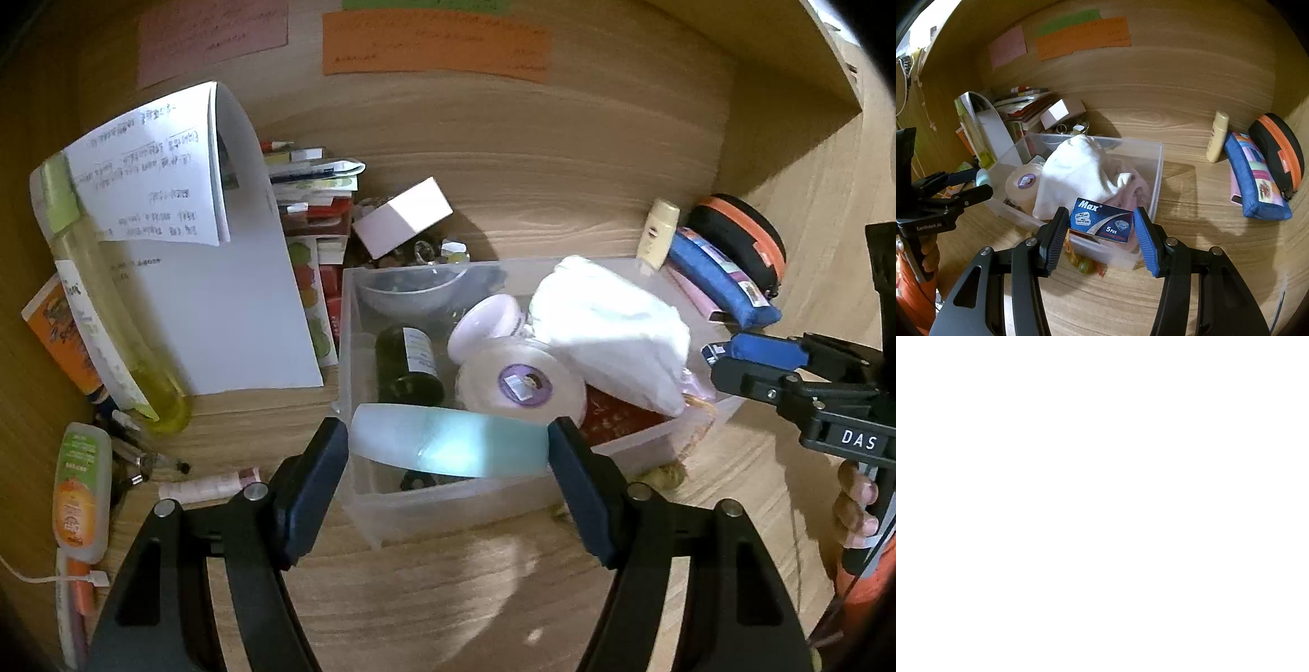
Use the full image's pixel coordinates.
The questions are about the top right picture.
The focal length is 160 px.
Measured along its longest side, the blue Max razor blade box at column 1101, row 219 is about 5 cm.
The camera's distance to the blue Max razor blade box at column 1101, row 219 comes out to 12 cm.
